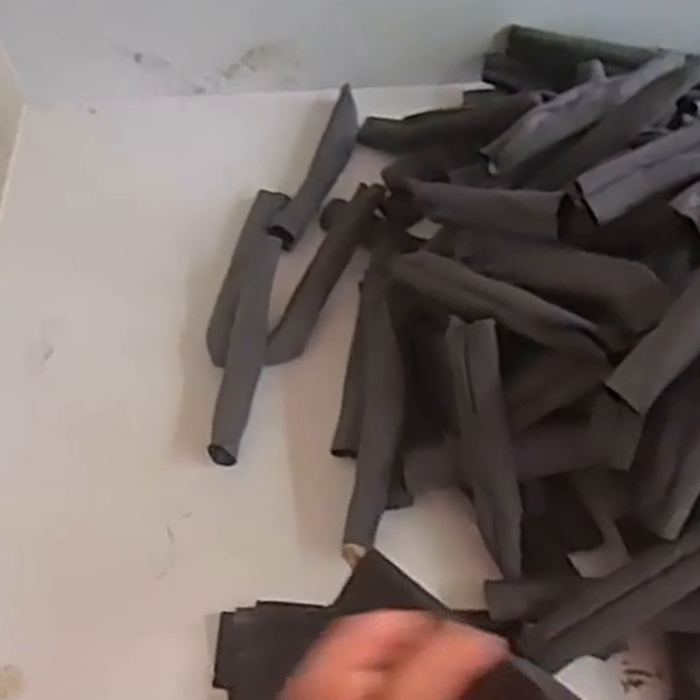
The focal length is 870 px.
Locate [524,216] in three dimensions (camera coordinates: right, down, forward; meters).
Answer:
(0.121, -0.093, 0.611)

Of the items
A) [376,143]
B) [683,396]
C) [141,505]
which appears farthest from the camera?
[376,143]

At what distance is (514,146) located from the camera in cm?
66.2

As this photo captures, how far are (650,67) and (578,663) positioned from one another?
45.6cm

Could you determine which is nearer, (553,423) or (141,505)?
(553,423)

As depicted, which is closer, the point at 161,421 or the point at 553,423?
the point at 553,423

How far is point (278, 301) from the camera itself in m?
0.73

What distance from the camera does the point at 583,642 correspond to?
58.5 centimetres

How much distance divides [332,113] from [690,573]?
0.53 m

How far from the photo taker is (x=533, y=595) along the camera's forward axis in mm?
597

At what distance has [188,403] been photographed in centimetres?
72.6

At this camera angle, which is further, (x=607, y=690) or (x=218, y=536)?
(x=218, y=536)

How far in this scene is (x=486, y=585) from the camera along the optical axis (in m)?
0.62

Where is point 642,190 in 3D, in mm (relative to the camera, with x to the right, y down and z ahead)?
(187, -102, 562)

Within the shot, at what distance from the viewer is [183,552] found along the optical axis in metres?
0.66

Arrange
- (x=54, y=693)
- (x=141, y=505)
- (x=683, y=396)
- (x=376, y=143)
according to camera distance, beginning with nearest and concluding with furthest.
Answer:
(x=683, y=396) < (x=54, y=693) < (x=141, y=505) < (x=376, y=143)

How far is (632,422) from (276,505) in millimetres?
274

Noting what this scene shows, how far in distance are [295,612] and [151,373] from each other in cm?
24.9

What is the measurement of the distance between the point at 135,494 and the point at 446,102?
47.9cm

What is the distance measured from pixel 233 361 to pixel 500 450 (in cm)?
22.9

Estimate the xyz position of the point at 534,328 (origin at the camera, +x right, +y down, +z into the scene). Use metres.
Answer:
(0.124, -0.014, 0.592)

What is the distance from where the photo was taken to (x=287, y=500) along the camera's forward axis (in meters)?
0.68

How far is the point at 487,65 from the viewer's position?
2.754 ft
